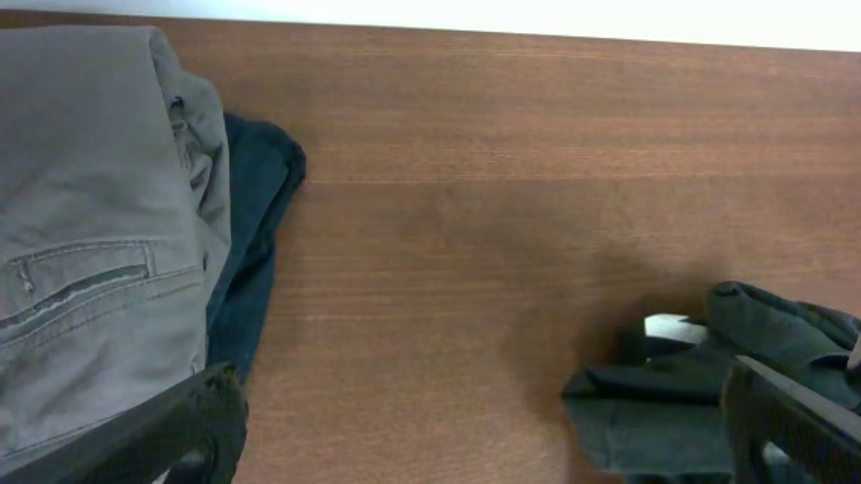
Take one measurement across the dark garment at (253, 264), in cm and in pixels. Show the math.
Real span ≈ 17.0 cm
Edges: (243, 378), (267, 123)
Span in pixels = sqrt((267 - 243)^2 + (378 - 123)^2) = 256 px
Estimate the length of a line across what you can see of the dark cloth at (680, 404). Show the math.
Real span ≈ 20.2 cm
Edges: (586, 453), (851, 317)
Span in pixels = sqrt((851 - 586)^2 + (453 - 317)^2) = 298 px
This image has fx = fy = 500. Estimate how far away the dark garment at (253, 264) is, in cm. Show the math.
Distance = focal length * real span / span in pixels = 500 * 17.0 / 256 = 33.2 cm
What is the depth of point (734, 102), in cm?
48.6
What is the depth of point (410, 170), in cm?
39.1
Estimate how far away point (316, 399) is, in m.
0.323
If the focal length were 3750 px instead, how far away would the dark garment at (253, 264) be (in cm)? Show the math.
Distance = focal length * real span / span in pixels = 3750 * 17.0 / 256 = 249.0 cm
